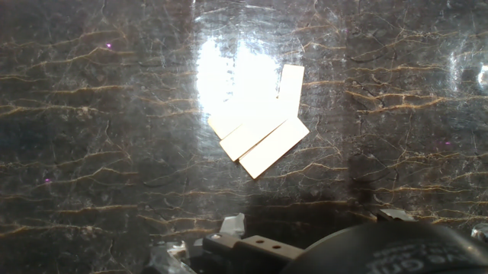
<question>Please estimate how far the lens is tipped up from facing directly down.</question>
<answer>1 deg.</answer>
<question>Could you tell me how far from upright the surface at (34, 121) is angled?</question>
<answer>90 deg.</answer>
